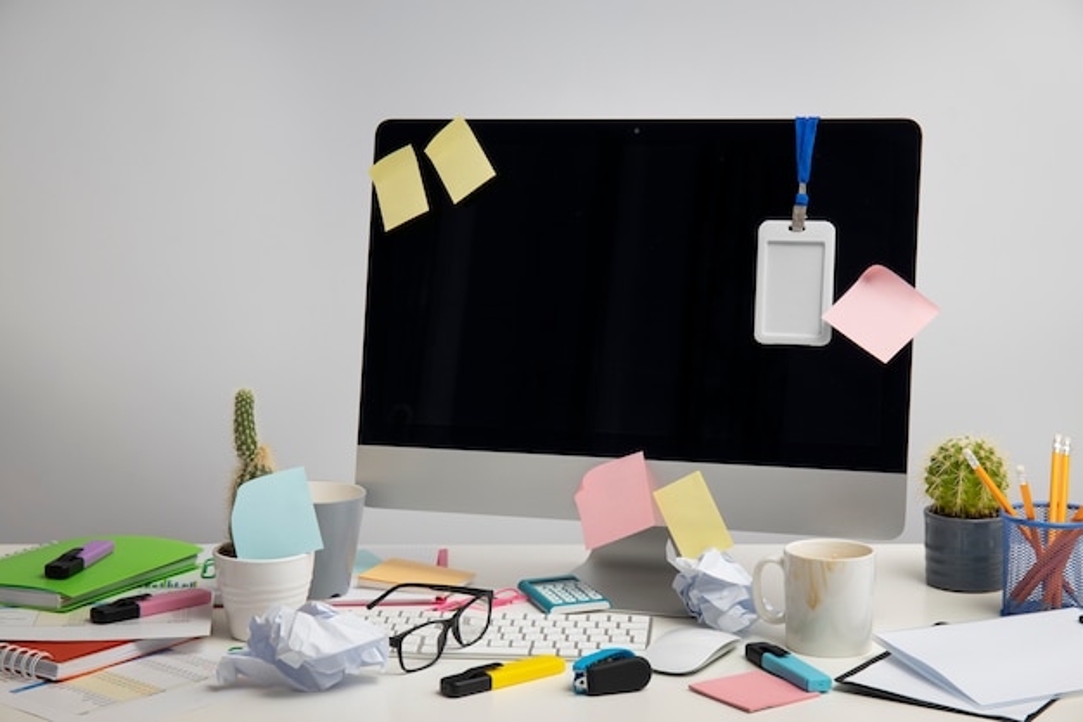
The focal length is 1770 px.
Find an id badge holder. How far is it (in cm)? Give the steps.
Position in the image: (796, 265)
Opposite edges: (789, 345), (807, 118)
Span in the image = √((807 − 789)² + (345 − 118)²) = 228 px
Actual span ≈ 22.4 cm
Distance from the camera = focal length × actual span / span in the image = 1770 × 22.4 / 228 = 173.9 cm
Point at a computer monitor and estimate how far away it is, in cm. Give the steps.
Position in the image: (632, 328)
Opposite edges: (367, 338), (912, 281)
Span in the image = √((912 − 367)² + (338 − 281)²) = 548 px
Actual span ≈ 54.6 cm
Distance from the camera = focal length × actual span / span in the image = 1770 × 54.6 / 548 = 176.4 cm
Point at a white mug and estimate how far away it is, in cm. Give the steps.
Position in the image: (822, 596)
Opposite edges: (801, 541), (845, 655)
Span in the image = √((845 − 801)² + (655 − 541)²) = 122 px
Actual span ≈ 10.7 cm
Distance from the camera = focal length × actual span / span in the image = 1770 × 10.7 / 122 = 155.2 cm
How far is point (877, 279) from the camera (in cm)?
172.7
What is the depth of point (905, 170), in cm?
171.3
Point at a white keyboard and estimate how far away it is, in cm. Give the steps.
Position in the image: (526, 631)
Opposite edges: (350, 610), (647, 638)
Span in the image = √((647 − 350)² + (638 − 610)²) = 298 px
Actual span ≈ 27.1 cm
Distance from the camera = focal length × actual span / span in the image = 1770 × 27.1 / 298 = 161.0 cm
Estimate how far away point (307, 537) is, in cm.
163.9
